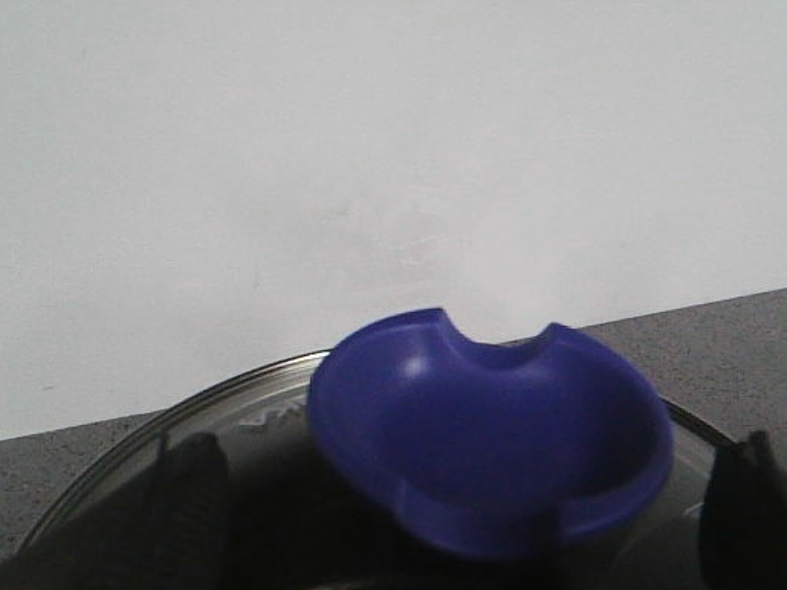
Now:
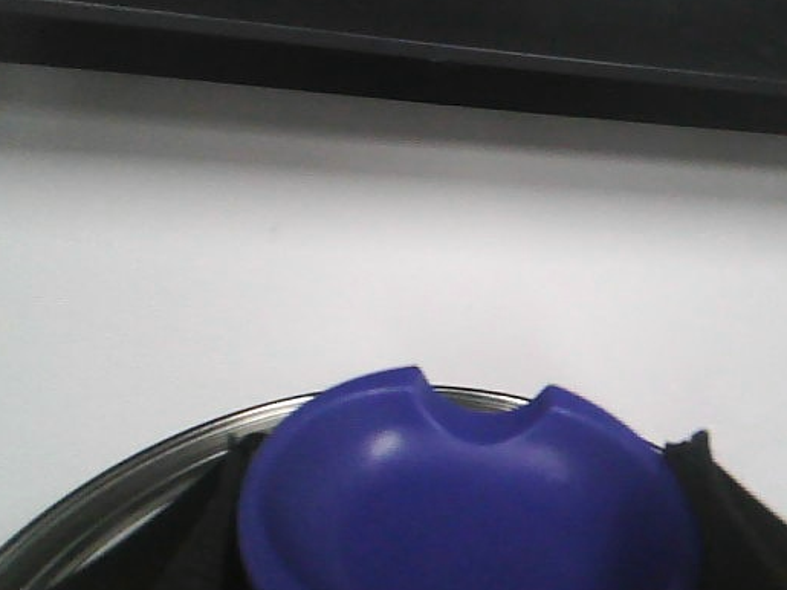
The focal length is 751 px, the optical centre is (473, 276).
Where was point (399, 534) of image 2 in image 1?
moved
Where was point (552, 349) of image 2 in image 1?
[213, 97]
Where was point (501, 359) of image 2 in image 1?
[147, 114]
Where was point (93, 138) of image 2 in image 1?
out of view
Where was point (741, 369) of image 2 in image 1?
[452, 112]
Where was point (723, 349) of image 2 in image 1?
[427, 89]
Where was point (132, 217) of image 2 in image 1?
out of view
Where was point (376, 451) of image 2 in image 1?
moved
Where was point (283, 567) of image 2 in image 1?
on the gripper
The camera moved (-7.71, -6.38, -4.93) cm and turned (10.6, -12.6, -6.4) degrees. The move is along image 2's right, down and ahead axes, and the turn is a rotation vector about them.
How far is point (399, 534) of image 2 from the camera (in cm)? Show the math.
In image 1: it moved, so can't triangulate
Depth ≈ 10.6 cm
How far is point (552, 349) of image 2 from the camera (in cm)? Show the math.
In image 1: (213, 97)
Lens distortion: small
Without the rotation = (213, 97) rotated by (-10.6, 12.6, 6.4) degrees = (404, 227)
Parallax in x = 404 − 552 = -148 px
Pixels from centre = 404 − 473 = -69 px
Depth = (focal length × move right − pixels from centre × move ahead) ÷ parallax = (751 × (-7.71) − (-69) × (-4.93)) ÷ (-148) = (-5790.21 − 340.17) ÷ (-148) = -6130.38 ÷ (-148) = 41.4 cm
